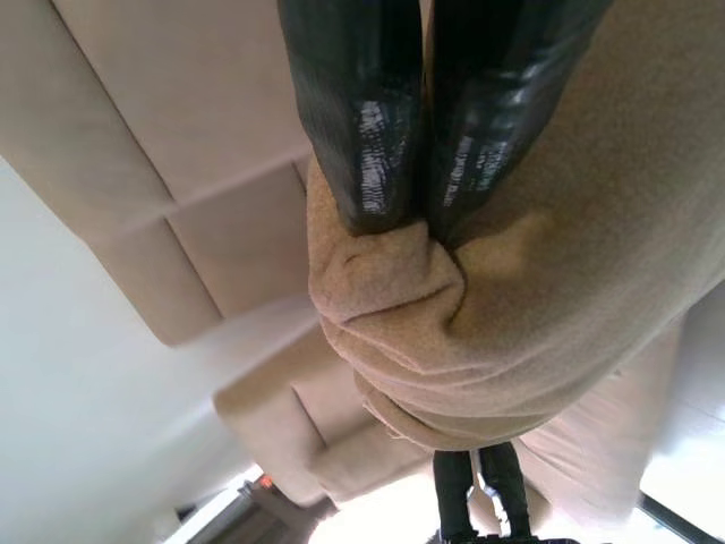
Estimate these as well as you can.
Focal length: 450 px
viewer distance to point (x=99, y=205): 86.1 cm
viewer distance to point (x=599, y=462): 101.4 cm
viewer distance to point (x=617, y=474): 101.9 cm
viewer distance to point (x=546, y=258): 8.5 cm
